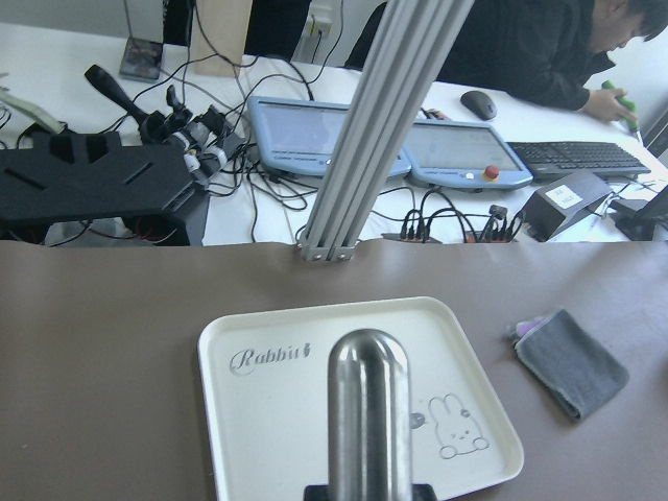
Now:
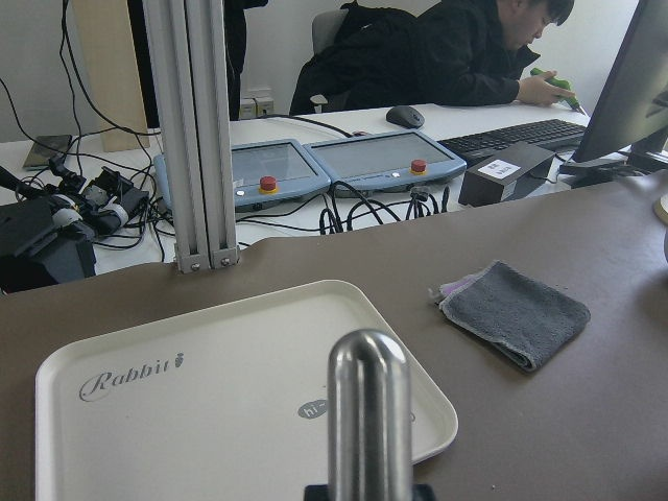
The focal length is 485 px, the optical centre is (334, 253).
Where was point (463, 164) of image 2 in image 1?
[529, 178]
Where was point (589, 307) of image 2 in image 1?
[629, 372]
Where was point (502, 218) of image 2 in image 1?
[567, 261]
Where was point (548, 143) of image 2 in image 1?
[605, 172]
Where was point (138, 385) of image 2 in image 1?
[275, 368]
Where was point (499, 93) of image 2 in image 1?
[569, 99]
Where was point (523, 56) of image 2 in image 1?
[598, 61]
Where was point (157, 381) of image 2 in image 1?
[290, 367]
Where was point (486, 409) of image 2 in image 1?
[541, 447]
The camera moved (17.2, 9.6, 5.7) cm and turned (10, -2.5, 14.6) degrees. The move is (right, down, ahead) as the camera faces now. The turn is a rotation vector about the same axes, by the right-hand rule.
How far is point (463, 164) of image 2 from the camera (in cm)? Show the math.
Match in image 1: (529, 178)
Lens distortion: small
Without the rotation = (529, 178) rotated by (-10, 2.5, -14.6) degrees = (535, 213)
Disparity in x = 535 - 463 = 72 px
Pixels from centre = 535 - 334 = 201 px
Depth = (focal length * move right - pixels from centre * move ahead) / disparity = (485 * 17.2 - 201 * 5.7) / 72 = (8342 - 1145.7) / 72 = 7196.3 / 72 = 99.9 cm
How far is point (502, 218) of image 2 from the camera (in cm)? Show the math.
Match in image 1: (567, 261)
Lens distortion: small
Without the rotation = (567, 261) rotated by (-10, 2.5, -14.6) degrees = (600, 283)
Disparity in x = 600 - 502 = 98 px
Pixels from centre = 600 - 334 = 266 px
Depth = (focal length * move right - pixels from centre * move ahead) / disparity = (485 * 17.2 - 266 * 5.7) / 98 = (8342 - 1516.2) / 98 = 6825.8 / 98 = 69.7 cm
